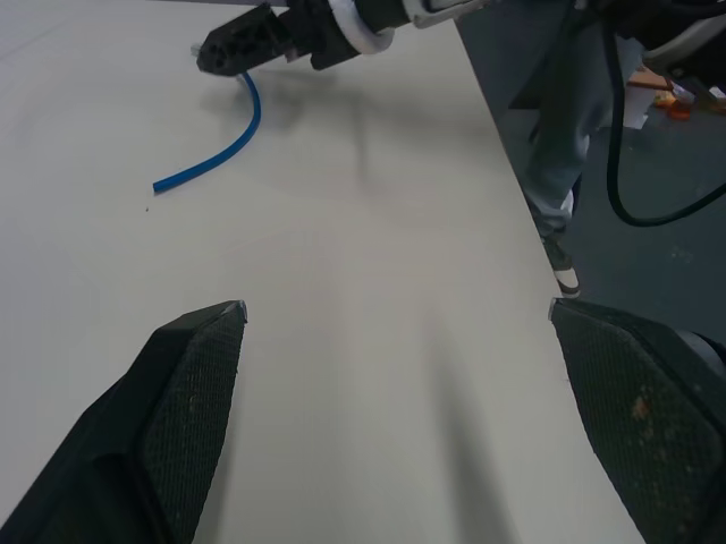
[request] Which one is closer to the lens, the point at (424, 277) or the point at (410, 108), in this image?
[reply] the point at (424, 277)
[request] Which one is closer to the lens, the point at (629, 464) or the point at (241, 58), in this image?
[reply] the point at (629, 464)
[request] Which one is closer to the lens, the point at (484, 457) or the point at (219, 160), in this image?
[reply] the point at (484, 457)
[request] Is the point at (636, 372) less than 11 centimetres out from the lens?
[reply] yes
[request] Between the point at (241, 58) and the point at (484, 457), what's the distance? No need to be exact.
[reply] approximately 26 centimetres
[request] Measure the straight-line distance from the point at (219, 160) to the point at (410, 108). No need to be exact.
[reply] approximately 16 centimetres
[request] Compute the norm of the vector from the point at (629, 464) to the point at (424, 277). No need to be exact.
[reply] approximately 16 centimetres
